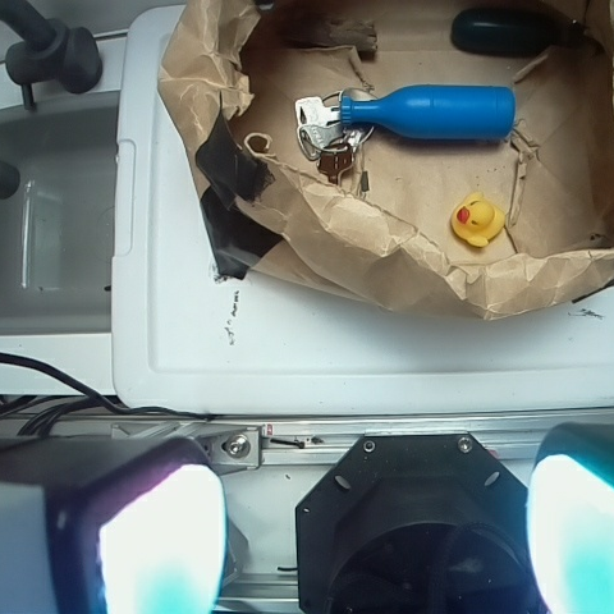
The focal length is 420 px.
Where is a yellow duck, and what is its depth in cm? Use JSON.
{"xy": [477, 220], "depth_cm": 26.2}
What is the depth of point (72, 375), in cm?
28.4
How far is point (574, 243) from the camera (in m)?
0.278
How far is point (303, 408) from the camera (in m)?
0.276
